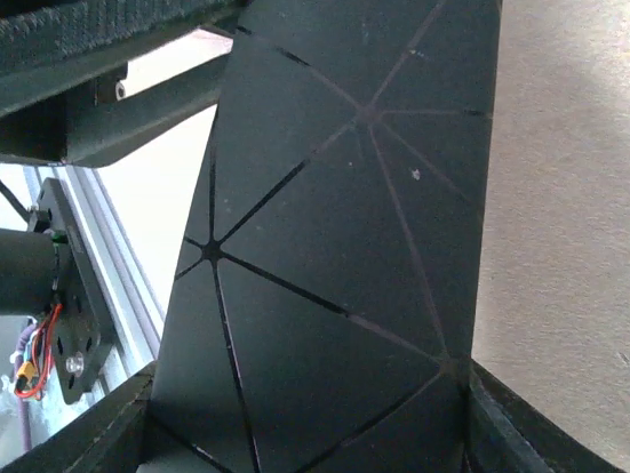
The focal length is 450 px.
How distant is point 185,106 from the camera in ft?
0.421

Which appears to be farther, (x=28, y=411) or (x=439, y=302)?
(x=28, y=411)

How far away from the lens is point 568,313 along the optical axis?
0.112 m

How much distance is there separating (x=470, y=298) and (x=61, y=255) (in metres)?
0.319

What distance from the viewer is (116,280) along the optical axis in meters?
0.282

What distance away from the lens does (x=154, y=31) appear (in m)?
0.085

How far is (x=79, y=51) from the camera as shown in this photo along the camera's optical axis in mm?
84

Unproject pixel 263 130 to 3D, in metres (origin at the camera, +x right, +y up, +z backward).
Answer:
(-0.009, 0.019, -0.080)

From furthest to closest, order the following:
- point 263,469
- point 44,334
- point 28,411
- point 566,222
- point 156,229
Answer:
point 28,411, point 44,334, point 156,229, point 566,222, point 263,469

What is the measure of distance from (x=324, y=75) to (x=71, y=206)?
0.332m

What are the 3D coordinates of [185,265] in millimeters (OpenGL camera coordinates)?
(-23, -5, -80)

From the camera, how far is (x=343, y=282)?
0.244 feet

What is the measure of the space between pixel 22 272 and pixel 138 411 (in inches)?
11.30

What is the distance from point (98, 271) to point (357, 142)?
0.889ft

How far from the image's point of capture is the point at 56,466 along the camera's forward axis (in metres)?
0.054

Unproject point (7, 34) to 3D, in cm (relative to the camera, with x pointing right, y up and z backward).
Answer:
(-5.8, 3.8, -8.2)

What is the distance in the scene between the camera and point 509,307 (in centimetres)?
12.1

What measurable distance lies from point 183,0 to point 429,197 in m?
0.060

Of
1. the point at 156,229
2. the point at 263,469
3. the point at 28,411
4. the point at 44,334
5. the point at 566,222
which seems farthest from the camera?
the point at 28,411

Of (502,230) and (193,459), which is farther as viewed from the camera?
(502,230)

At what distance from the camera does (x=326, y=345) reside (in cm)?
7.3

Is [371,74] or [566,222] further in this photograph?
[566,222]

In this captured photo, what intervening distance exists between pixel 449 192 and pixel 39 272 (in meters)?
0.318
